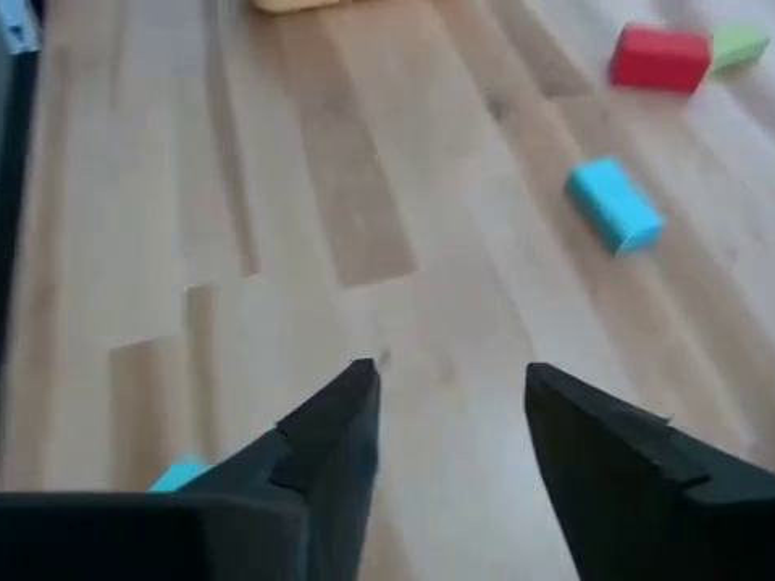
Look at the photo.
If you slide a sheet of paper up over the printed photo from its bottom edge, which of the green block at <738, 41> or the small cyan block at <617, 207> gets hidden first? -> the small cyan block
Would the green block at <738, 41> sit on the left once the photo is rotated through 180 degrees? -> yes
Would moving the gripper rightward in the image take it from the small cyan block at <617, 207> toward the green block at <738, 41>? -> yes
